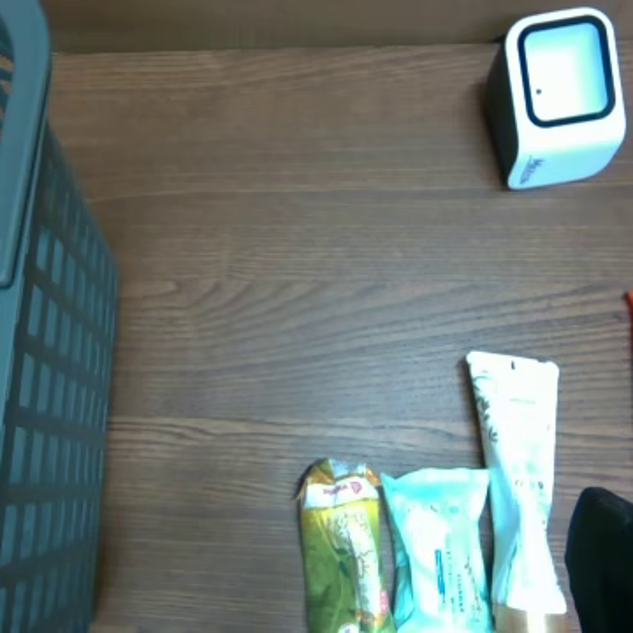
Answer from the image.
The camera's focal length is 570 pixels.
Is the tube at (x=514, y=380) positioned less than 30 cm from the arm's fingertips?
no
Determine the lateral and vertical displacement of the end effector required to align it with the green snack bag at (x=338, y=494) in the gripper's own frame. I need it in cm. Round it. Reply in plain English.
It's 6 cm right and 23 cm down in the gripper's frame.
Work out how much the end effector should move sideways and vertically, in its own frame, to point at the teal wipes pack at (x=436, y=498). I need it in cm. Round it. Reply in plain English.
The sideways and vertical offset from the gripper's axis to the teal wipes pack at (x=436, y=498) is 13 cm right and 24 cm down.
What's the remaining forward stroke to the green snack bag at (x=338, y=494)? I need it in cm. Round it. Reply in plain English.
Roughly 25 cm.
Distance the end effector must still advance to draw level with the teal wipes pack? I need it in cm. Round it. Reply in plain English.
Close to 25 cm.
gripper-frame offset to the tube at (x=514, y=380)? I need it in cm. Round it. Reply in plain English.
The TCP reaches the tube at (x=514, y=380) after a tool-frame translation of 20 cm right, 17 cm down and 31 cm forward.
